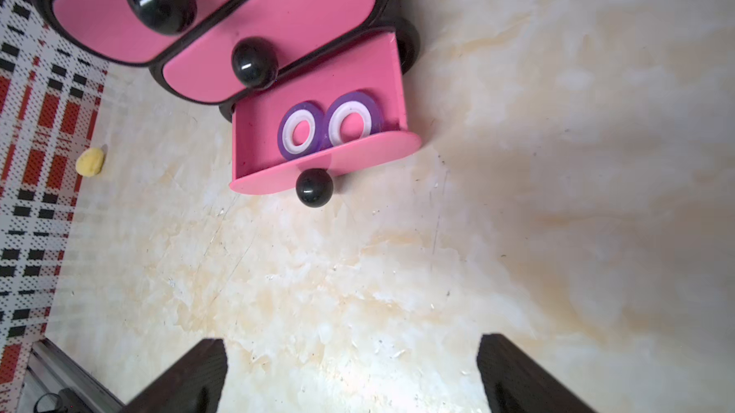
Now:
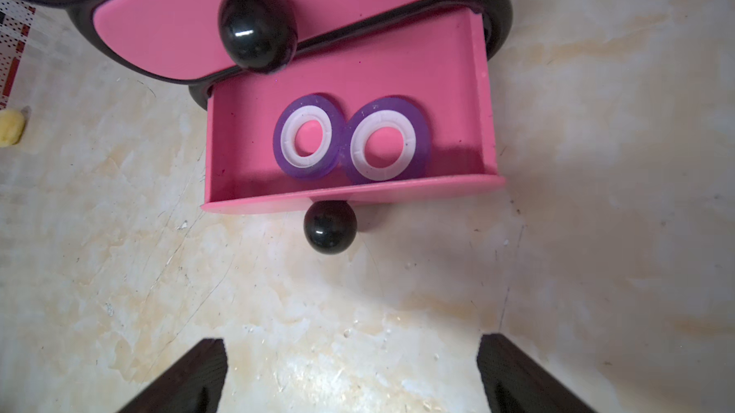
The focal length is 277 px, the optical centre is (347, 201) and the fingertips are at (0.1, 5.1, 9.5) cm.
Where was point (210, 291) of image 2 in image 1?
[242, 256]
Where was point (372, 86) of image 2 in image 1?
[339, 90]
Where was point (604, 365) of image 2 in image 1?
[501, 257]
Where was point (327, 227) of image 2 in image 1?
[310, 186]
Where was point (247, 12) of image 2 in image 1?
[247, 54]
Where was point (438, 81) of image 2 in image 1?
[379, 79]
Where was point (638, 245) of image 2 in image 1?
[519, 172]
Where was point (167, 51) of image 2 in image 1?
[206, 86]
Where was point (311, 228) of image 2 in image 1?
[300, 189]
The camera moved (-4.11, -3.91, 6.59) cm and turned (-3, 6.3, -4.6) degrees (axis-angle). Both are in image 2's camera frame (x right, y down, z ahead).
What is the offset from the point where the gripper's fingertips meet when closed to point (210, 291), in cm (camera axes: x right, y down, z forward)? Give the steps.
Same point in image 1: (242, 256)
Lens distortion: small
Corrected for the turn = (242, 256) rotated by (3, -6.3, 4.6) degrees = (203, 233)
Parallax in y = 233 - 291 = -58 px
Pixels from centre = 233 - 201 = 32 px
Depth = (focal length * move down - pixels from centre * move ahead) / parallax = (277 * (-3.91) - 32 * 6.59) / (-58) = (-1083.07 - 210.88) / (-58) = -1293.95 / (-58) = 22.3 cm
Right of the camera: about -11.0 cm
Down from the camera: about 6.8 cm
From the fingertips = (right, down, depth) - fingertips = (-11.0, 6.8, 22.3) - (0.1, 5.1, 9.5) = (-11.1, 1.7, 12.8) cm
Between the fingers? no
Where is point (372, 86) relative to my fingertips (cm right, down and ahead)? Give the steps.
Same point in image 1: (339, 90)
Lens distortion: small
Corrected for the turn = (339, 90) rotated by (3, -6.3, 4.6) degrees = (318, 70)
Parallax in x = 318 - 372 = -54 px
Pixels from centre = 318 - 347 = -29 px
Depth = (focal length * move right - pixels from centre * move ahead) / parallax = (277 * (-4.11) - (-29) * 6.59) / (-54) = (-1138.47 - (-191.11)) / (-54) = -947.36 / (-54) = 17.5 cm
Right of the camera: about 1.5 cm
Down from the camera: about -6.8 cm
From the fingertips = (right, down, depth) - fingertips = (1.5, -6.8, 17.5) - (0.1, 5.1, 9.5) = (1.4, -11.9, 8.0) cm
Between the fingers? no
